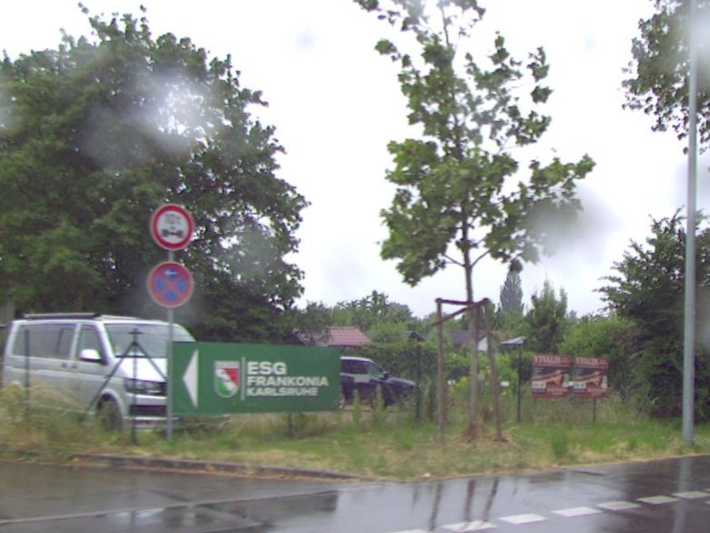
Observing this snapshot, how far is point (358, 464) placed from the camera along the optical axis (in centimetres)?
1067

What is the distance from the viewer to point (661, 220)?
2022 cm

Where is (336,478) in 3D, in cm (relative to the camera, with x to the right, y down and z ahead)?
(-21, 229, 1001)

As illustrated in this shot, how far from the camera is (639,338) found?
22.3 metres

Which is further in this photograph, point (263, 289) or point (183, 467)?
point (263, 289)

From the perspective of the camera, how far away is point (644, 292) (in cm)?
1982

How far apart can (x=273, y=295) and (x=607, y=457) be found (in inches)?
1147

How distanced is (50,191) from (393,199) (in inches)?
1021

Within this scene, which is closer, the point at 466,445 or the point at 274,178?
the point at 466,445

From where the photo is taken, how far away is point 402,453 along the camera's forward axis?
11937 mm

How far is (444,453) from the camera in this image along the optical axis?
1192 cm

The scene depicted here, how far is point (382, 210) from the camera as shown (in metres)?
12.5

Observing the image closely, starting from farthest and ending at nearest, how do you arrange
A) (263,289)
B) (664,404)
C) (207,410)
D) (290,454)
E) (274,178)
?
(274,178)
(263,289)
(664,404)
(207,410)
(290,454)

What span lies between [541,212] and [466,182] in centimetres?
145

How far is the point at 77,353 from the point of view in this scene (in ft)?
41.0

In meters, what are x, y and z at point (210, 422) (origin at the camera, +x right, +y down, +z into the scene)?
(-2.09, 2.19, 13.18)

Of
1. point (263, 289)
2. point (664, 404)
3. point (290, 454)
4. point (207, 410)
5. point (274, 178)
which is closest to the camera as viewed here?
point (290, 454)

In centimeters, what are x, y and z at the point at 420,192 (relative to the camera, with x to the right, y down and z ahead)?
(99, -103, 1342)

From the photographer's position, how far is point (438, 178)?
40.0ft

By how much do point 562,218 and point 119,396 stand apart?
6894mm

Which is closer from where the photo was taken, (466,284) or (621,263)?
(466,284)

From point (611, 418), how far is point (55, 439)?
11.0 meters

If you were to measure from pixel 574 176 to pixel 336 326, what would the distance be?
36925mm
